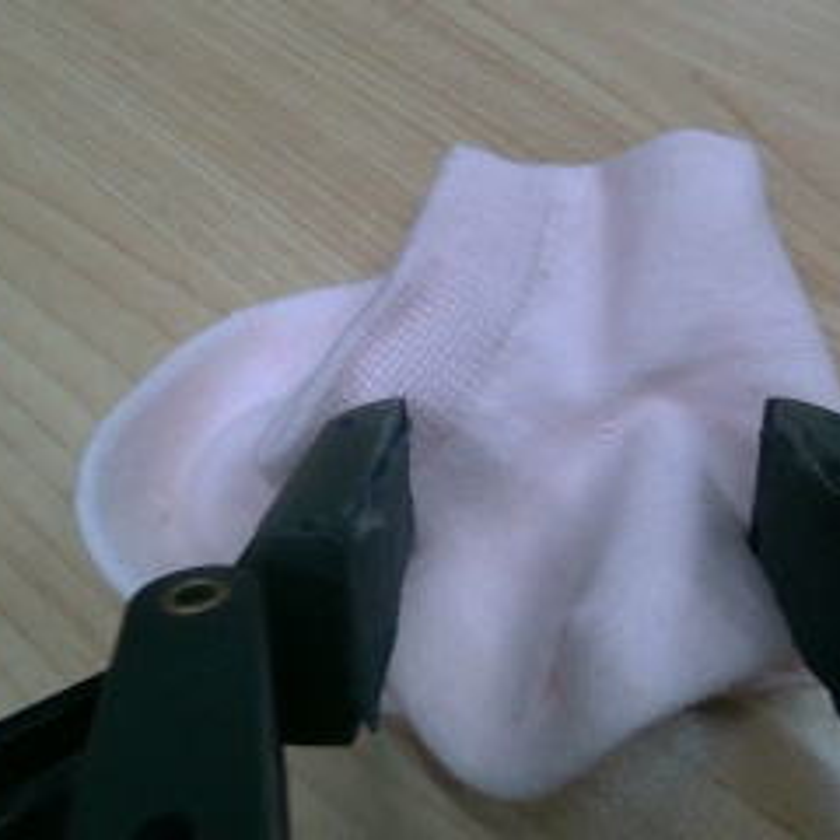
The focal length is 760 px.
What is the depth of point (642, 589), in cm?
8.3
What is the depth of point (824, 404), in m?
0.095
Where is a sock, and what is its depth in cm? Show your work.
Location: (589, 421)
Opposite edges: (388, 274), (600, 758)
Size in pixels = √((600 − 388)² + (758 − 274)²) = 528 px
Actual size ≈ 6.2 cm
Distance from the camera = focal length × actual size ÷ size in pixels = 760 × 6.2 ÷ 528 = 8.9 cm
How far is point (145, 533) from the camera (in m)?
0.095
